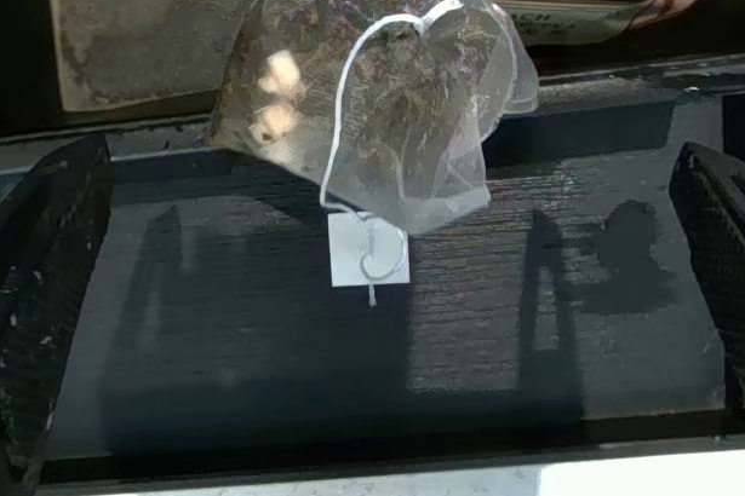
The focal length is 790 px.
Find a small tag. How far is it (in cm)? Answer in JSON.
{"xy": [347, 229], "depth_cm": 20.6}
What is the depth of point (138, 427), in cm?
22.2
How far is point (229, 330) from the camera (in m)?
0.214
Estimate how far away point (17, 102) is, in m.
0.172
